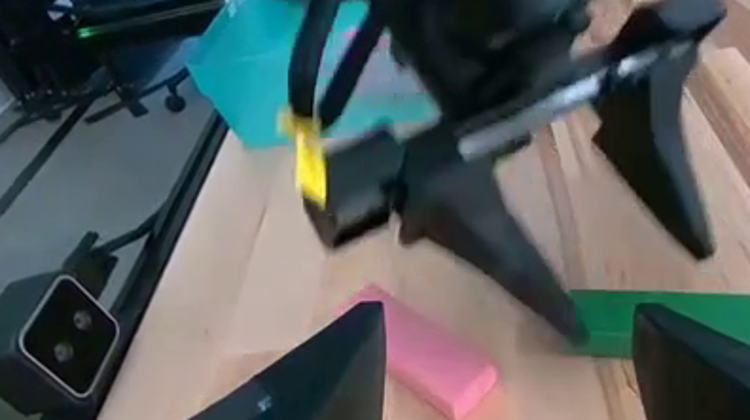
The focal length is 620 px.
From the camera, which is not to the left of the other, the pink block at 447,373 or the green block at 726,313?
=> the green block
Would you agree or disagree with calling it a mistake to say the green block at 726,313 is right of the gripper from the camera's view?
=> disagree
